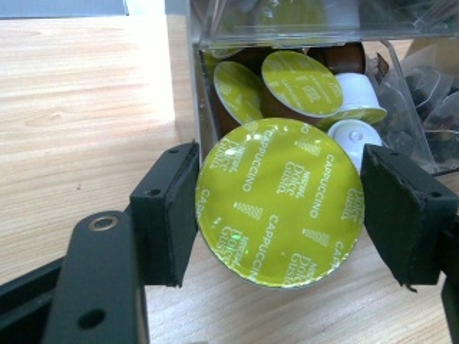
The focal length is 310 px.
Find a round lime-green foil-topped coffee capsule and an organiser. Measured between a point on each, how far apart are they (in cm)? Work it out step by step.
Round lime-green foil-topped coffee capsule: pixel (280, 197), depth ≈ 8.6 cm
Organiser: pixel (456, 68), depth ≈ 27.4 cm
Gap across the image ≈ 19.5 cm
Depth gap = 27.4 - 8.6 = 18.8 cm
Straight-line distance = sqrt(gap across the image^2 + depth gap^2) = sqrt(19.5^2 + 18.8^2) = 27.1 cm
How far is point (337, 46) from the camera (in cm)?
22.0
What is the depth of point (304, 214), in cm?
8.6
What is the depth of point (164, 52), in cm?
37.3
